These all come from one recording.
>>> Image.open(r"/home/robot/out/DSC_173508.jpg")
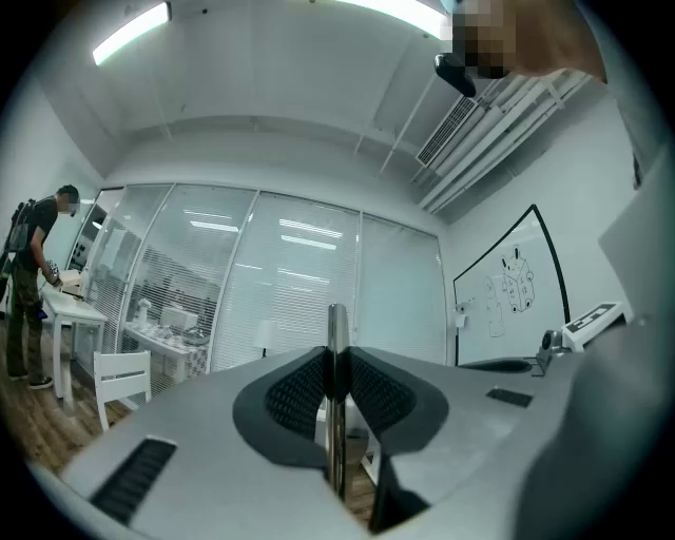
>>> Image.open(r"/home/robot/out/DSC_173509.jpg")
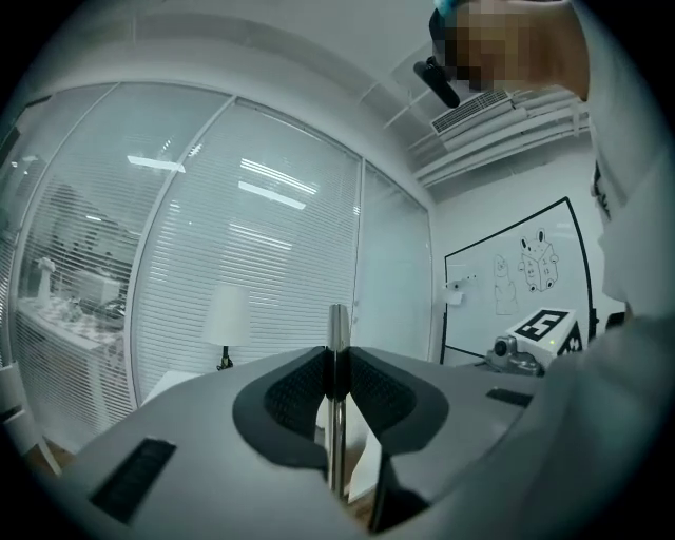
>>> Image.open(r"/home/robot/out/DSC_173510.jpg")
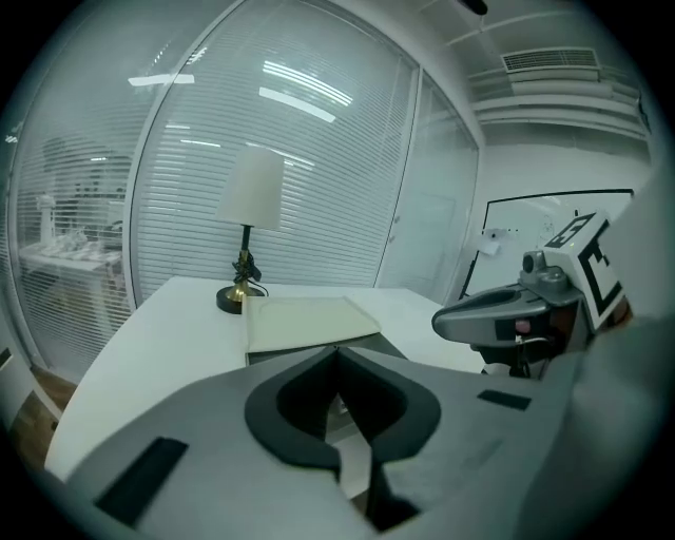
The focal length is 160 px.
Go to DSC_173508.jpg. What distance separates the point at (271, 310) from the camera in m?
That's 1.22 meters.

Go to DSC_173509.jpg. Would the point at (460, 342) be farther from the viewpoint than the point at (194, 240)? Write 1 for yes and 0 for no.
1

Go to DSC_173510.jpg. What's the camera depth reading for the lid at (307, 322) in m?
About 0.27 meters.

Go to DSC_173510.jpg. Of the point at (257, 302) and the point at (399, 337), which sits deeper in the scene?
The farther one is the point at (399, 337).

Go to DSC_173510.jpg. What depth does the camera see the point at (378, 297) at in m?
Roughly 0.73 meters.

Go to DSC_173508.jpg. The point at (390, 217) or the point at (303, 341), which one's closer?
The point at (303, 341) is the nearer one.

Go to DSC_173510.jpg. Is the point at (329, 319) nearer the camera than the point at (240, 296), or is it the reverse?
It looks like the point at (329, 319) is nearer.

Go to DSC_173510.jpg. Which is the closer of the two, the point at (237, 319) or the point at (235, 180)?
Closer: the point at (235, 180)

